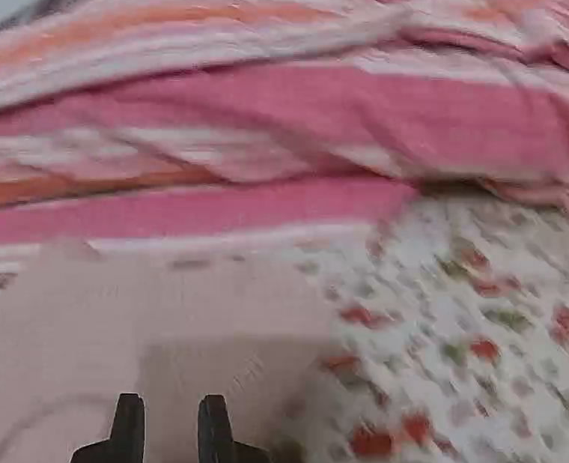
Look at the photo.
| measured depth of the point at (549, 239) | 34.4 cm. |
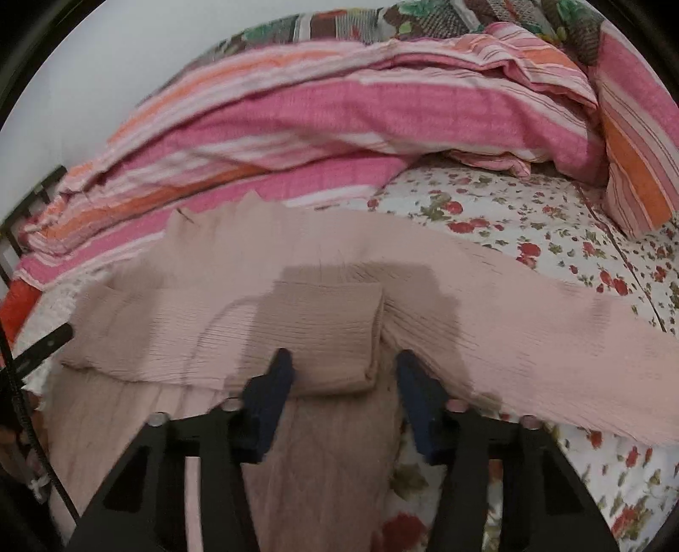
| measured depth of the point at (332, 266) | 18.6 cm. |
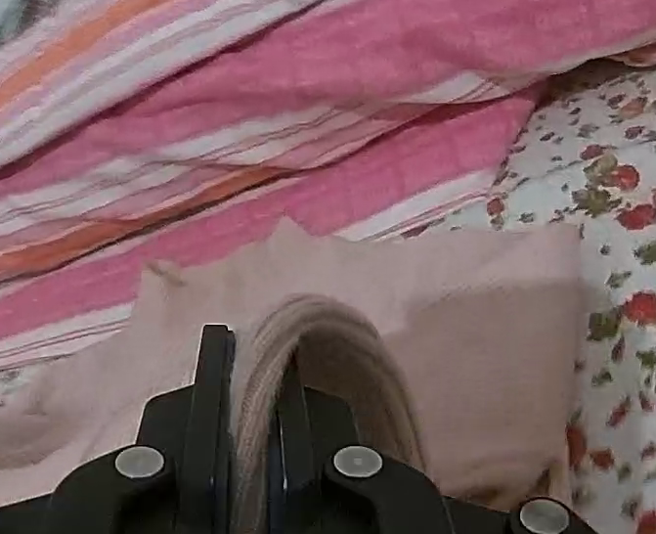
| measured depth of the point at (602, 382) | 23.0 cm. |
